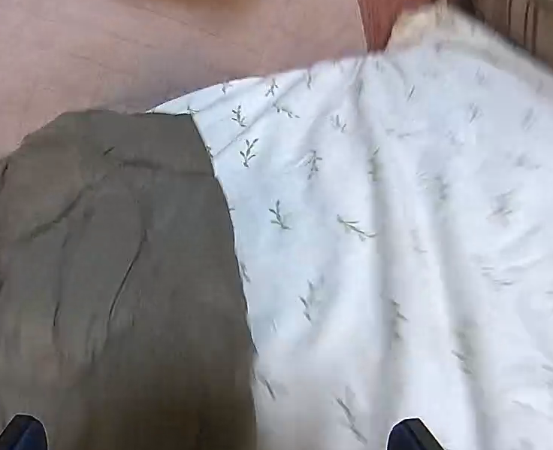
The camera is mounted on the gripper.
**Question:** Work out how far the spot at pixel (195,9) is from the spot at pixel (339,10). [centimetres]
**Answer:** Around 13.7 centimetres

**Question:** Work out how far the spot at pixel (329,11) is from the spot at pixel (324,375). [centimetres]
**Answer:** Around 34.2 centimetres

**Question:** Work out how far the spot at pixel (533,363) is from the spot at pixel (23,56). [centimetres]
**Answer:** Around 48.4 centimetres

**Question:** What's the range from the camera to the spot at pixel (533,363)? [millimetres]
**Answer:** Around 217 millimetres

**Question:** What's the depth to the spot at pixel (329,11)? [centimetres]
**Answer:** Around 41.7 centimetres

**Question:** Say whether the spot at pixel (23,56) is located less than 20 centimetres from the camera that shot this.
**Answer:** Nope

